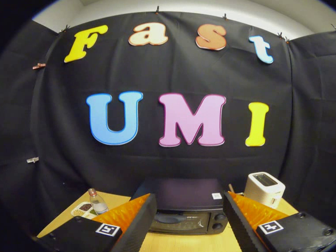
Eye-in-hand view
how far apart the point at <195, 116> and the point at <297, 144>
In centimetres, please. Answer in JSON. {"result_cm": 80.0}
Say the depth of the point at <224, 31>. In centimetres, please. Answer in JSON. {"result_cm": 75.0}
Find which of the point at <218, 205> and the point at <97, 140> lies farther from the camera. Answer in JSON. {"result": "point at <97, 140>"}
